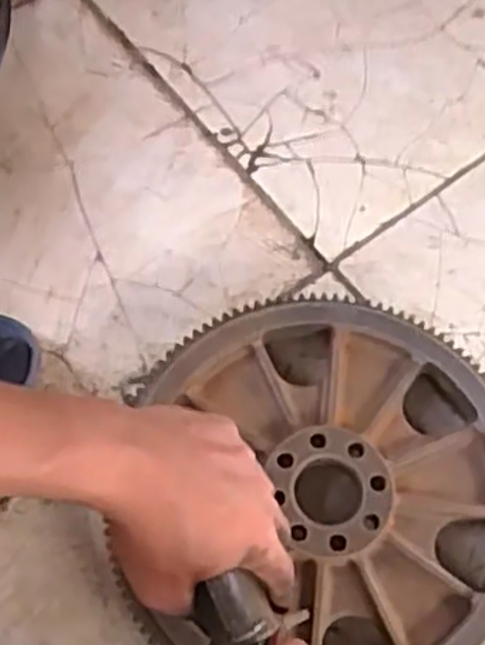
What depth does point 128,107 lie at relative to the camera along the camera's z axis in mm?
840

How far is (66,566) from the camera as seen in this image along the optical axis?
0.67m

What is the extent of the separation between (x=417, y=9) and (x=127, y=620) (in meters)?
0.65

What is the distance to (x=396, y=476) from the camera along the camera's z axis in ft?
2.18

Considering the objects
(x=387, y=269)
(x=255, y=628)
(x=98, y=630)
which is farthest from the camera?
(x=387, y=269)

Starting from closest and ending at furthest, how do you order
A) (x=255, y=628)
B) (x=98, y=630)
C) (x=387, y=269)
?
(x=255, y=628) < (x=98, y=630) < (x=387, y=269)

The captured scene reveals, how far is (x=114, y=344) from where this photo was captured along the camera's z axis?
744 mm

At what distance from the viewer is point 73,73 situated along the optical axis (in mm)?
856

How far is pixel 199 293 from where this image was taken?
77.0 cm

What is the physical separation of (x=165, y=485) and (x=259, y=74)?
1.889 feet

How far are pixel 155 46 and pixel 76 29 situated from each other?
8.0 centimetres

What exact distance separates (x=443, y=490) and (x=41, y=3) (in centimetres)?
60.8

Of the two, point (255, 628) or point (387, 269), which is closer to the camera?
point (255, 628)

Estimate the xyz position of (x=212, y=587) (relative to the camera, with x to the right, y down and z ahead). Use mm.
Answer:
(-15, 130, 428)

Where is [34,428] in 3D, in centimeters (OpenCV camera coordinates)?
(-8.5, 4.4, 36.3)

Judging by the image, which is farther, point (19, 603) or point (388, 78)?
point (388, 78)

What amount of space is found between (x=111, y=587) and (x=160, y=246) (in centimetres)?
29.5

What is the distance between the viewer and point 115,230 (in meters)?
0.79

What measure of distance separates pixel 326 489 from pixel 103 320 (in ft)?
0.78

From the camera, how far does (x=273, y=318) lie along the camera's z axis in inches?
27.66

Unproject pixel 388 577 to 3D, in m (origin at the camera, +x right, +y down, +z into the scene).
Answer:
(0.108, 0.188, 0.638)

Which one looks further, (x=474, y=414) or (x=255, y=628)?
(x=474, y=414)

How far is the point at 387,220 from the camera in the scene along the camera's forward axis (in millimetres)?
815
